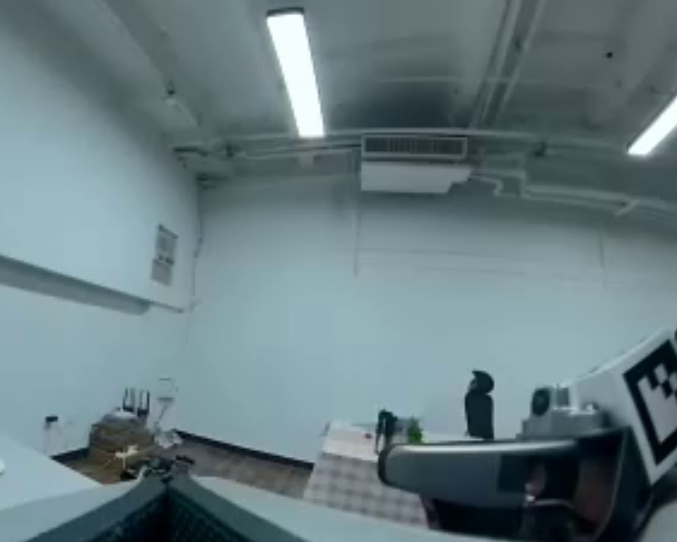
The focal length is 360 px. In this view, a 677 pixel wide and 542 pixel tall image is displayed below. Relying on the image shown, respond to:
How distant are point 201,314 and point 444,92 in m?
3.16

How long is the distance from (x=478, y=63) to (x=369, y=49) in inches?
33.69

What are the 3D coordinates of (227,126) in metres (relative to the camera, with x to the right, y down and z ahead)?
(-0.998, -1.454, 3.419)

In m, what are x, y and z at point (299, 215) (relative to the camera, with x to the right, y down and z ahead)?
(-0.394, -0.599, 4.016)

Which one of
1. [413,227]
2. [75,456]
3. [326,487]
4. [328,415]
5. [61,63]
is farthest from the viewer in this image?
[413,227]

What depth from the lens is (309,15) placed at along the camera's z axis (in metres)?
2.30

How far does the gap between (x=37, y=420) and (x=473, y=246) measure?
13.501ft

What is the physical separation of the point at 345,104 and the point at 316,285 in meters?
1.74

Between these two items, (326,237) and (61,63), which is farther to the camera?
(326,237)

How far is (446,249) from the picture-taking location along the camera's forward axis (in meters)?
3.89

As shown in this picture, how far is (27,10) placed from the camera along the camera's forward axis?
1412mm

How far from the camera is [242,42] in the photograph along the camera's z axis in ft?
8.01

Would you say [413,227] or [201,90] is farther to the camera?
[413,227]

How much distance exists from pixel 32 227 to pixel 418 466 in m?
2.30

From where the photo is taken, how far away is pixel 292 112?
8.677ft

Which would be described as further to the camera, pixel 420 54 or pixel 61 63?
pixel 420 54

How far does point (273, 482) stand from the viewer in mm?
2878

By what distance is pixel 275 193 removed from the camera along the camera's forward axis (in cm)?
407.9

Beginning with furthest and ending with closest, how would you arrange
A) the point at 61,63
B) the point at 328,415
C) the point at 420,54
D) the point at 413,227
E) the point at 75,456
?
the point at 413,227 → the point at 328,415 → the point at 420,54 → the point at 75,456 → the point at 61,63

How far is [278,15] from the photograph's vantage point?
1748mm

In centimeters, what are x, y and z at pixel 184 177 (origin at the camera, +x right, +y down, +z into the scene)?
(-156.1, -104.3, 361.0)

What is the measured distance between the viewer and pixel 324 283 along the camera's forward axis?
12.611 ft

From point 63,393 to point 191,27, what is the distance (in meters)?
2.87
